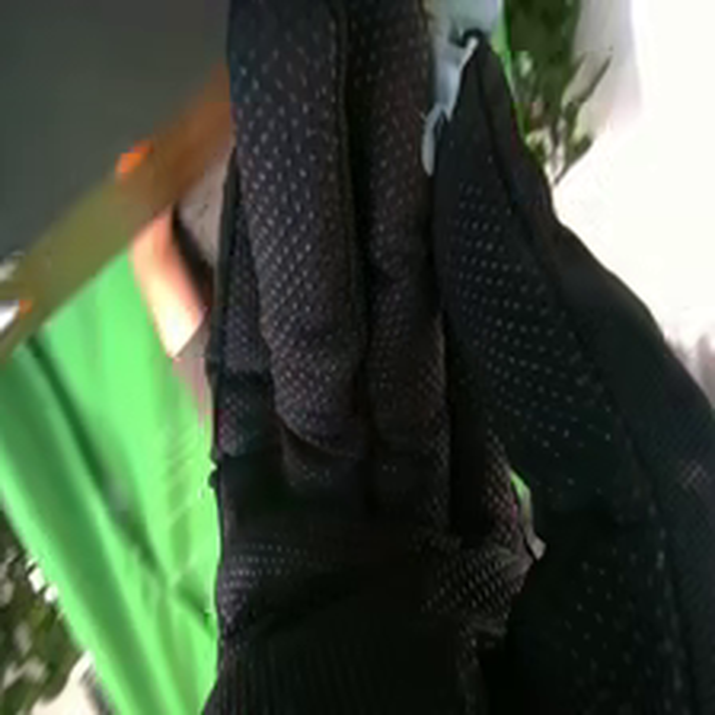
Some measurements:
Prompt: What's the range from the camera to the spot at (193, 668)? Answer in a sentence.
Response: The distance from the camera to the spot at (193, 668) is 1.60 m.

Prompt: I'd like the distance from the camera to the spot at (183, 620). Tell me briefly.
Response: The depth at the spot at (183, 620) is 1.57 m.

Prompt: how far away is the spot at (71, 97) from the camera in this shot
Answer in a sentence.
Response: The picture puts the spot at (71, 97) at a depth of 0.14 m.

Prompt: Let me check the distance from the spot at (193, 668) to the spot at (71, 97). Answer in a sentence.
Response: The estimated distance from the spot at (71, 97) to the spot at (193, 668) is 1.80 m.

